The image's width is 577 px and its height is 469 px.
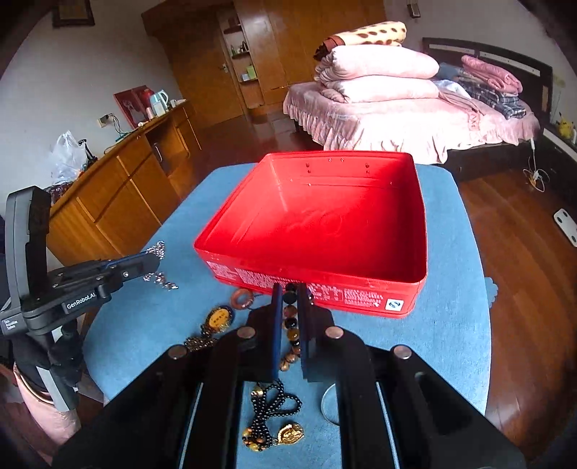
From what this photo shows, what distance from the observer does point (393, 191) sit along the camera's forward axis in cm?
32.8

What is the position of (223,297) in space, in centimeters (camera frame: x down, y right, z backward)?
(7.7, -8.5, -26.9)

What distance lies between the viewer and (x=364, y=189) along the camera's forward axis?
35.0 centimetres

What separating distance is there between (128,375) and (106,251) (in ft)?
2.462

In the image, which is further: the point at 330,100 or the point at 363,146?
the point at 330,100

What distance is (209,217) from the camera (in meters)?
0.407

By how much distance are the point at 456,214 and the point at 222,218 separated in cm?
34.6

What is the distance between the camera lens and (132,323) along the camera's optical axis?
26.3cm

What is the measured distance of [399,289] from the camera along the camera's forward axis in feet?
0.523

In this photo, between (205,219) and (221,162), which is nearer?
(205,219)

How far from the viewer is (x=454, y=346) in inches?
6.06

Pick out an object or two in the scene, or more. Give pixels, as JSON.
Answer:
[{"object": "multicolour bead bracelet", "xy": [291, 327]}]

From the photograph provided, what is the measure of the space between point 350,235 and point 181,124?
6.914ft

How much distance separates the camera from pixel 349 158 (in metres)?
0.330

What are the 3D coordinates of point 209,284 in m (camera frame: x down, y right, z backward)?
(0.066, -0.111, -0.289)

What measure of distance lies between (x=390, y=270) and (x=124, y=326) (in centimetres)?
39.6

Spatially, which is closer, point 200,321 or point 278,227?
point 200,321

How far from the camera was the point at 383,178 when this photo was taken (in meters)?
0.331
